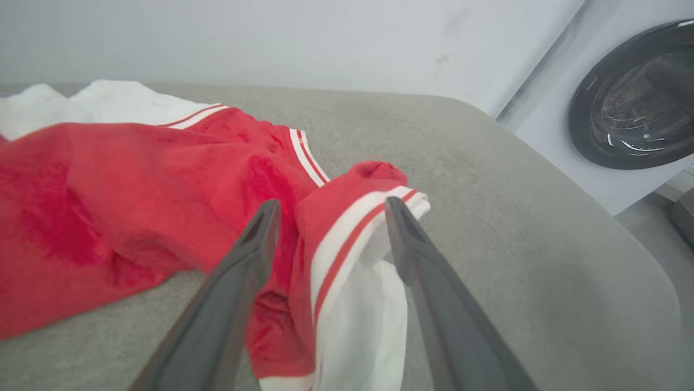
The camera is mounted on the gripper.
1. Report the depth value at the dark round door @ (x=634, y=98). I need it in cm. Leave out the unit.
74.0
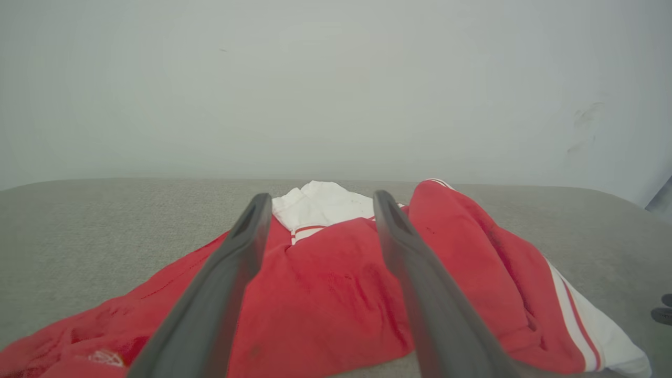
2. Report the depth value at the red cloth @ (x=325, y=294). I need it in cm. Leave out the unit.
18.0
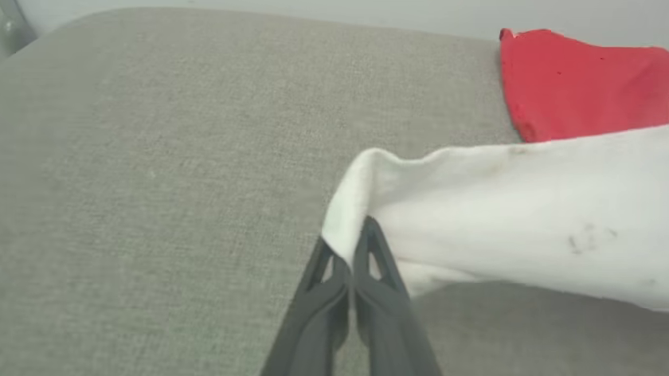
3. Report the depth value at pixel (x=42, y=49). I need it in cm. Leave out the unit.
34.2
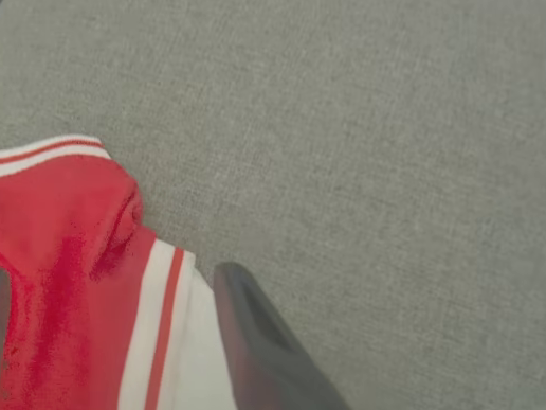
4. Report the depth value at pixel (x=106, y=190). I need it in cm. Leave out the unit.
19.1
